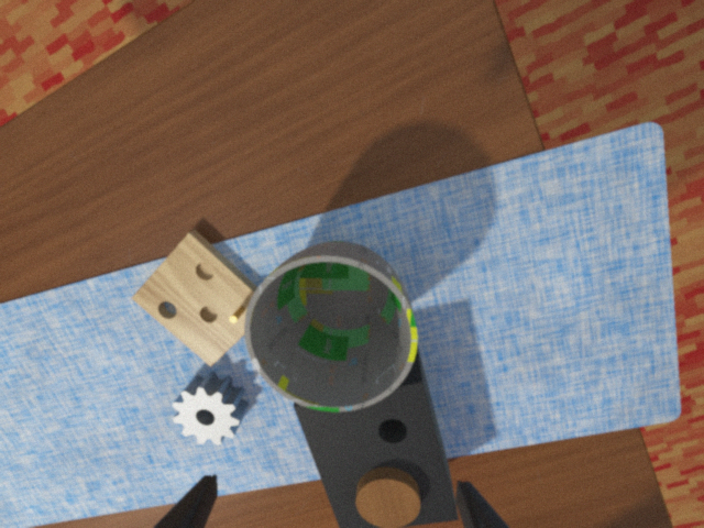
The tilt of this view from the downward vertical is 19°.
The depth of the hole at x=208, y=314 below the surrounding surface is 0.6 cm.
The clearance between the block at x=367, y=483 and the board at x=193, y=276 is 5.0 cm.
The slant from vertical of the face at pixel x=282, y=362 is 5°.
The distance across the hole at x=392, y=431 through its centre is 1.9 cm.
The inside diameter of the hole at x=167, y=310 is 1.4 cm.
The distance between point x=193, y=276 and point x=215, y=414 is 10.4 cm.
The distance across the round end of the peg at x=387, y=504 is 4.2 cm.
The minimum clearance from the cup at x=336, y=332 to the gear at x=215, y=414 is 7.4 cm.
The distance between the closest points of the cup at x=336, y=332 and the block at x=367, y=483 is 0.8 cm.
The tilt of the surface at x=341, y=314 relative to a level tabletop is 0°.
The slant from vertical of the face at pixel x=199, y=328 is 90°.
